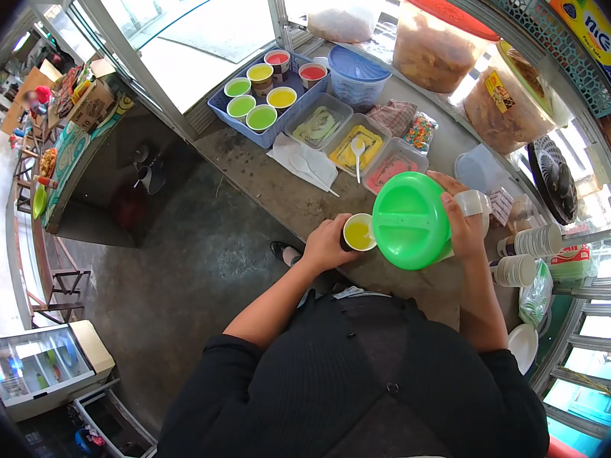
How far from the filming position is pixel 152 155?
1611 mm

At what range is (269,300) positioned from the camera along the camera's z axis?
1.331ft

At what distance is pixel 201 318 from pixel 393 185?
5.006 ft

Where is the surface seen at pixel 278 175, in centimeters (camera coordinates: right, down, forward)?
(-6.7, -13.6, 58.0)

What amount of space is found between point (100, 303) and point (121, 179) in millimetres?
1302

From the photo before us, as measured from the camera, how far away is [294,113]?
1.849 ft

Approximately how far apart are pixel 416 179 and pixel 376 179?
23.0 centimetres

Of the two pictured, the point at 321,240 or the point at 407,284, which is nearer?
the point at 321,240

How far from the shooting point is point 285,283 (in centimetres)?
42.3

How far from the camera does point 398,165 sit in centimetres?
57.1

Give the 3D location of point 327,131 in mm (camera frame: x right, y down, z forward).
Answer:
(57, -264, 596)

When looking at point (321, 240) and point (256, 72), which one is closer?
point (321, 240)

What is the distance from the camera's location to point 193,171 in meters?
1.66

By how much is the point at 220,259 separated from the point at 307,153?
3.854 ft

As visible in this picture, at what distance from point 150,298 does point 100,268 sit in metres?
0.84

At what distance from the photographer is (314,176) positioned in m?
0.57

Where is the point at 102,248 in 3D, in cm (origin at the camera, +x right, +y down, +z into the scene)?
(-200.0, 20.4, 165.1)

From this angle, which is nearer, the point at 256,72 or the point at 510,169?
the point at 510,169

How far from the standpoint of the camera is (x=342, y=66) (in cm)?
45.0

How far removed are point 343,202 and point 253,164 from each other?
0.824 feet

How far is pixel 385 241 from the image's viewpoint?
372mm
